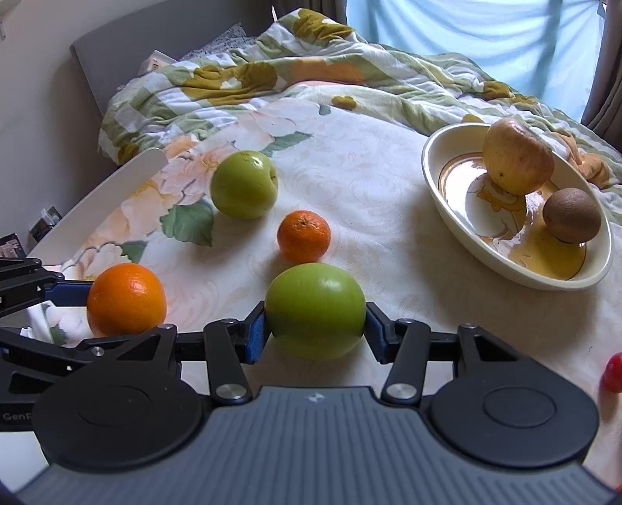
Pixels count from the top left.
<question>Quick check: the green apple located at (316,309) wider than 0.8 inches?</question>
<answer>yes</answer>
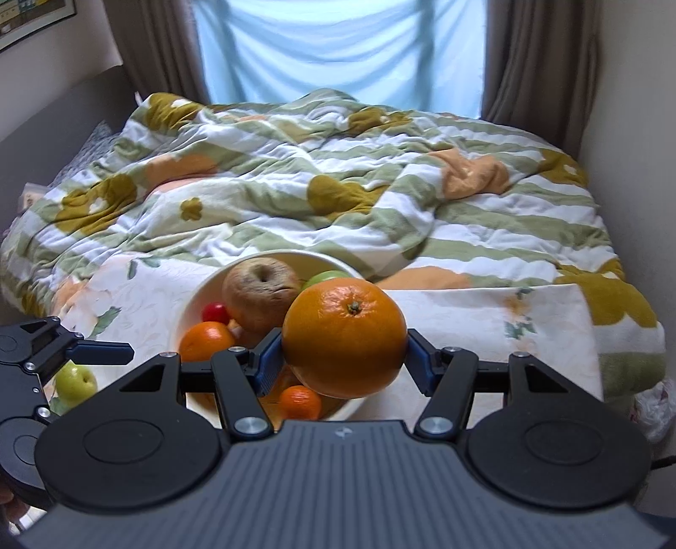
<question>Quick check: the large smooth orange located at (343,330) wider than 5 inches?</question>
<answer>no</answer>
